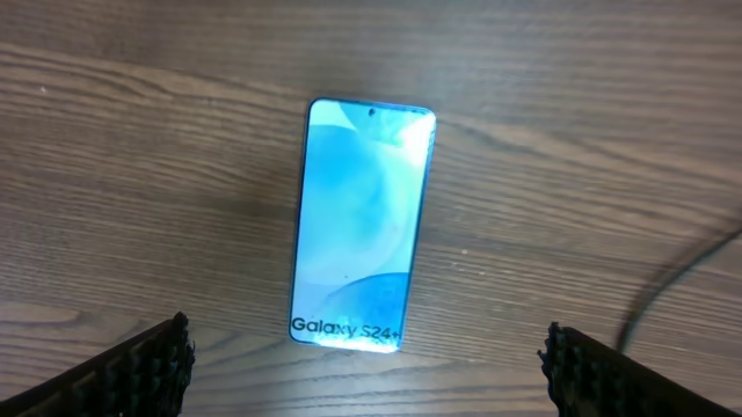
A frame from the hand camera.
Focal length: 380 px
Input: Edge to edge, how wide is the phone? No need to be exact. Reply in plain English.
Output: The phone has a width of 74 millimeters.
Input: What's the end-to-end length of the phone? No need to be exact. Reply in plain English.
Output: The true length of the phone, not its pixel size, is 158 millimeters.
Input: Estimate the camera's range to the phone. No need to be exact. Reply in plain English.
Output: The camera sees the phone at a depth of 222 millimeters.
